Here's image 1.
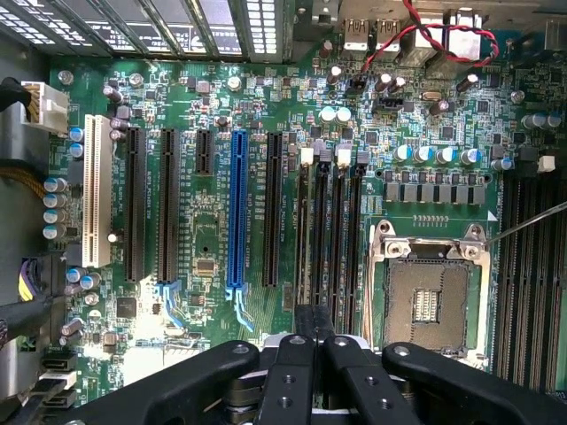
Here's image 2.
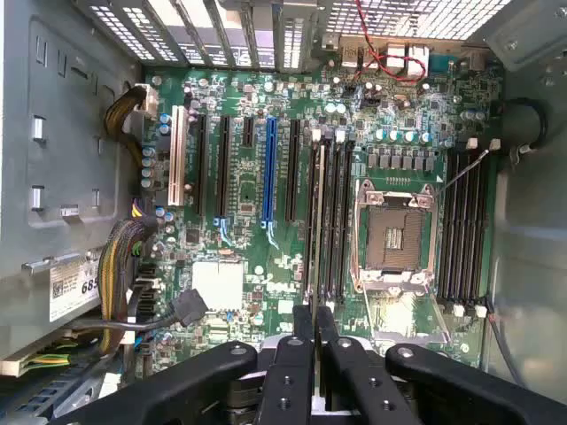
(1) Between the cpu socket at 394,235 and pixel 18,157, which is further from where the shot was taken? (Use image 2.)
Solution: the cpu socket at 394,235
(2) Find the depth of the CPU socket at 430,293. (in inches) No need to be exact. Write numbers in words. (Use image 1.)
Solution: eight inches
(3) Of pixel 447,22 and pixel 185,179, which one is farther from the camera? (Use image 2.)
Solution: pixel 185,179
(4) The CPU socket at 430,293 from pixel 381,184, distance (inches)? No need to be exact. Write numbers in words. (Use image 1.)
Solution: three inches
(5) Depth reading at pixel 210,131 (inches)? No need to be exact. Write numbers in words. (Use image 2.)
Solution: twelve inches
